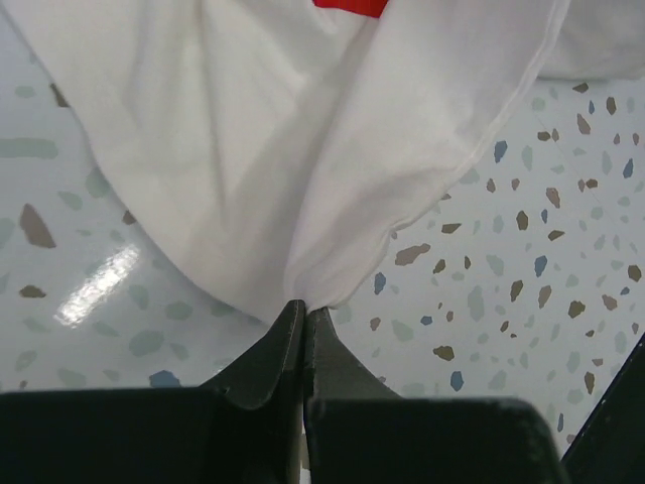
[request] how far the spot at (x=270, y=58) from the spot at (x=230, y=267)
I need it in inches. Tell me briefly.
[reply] approx 5.4 inches
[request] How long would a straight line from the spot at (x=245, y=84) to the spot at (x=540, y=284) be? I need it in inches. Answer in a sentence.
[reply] It's about 11.1 inches.
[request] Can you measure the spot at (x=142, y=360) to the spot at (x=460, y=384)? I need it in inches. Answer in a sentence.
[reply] It's about 9.1 inches.
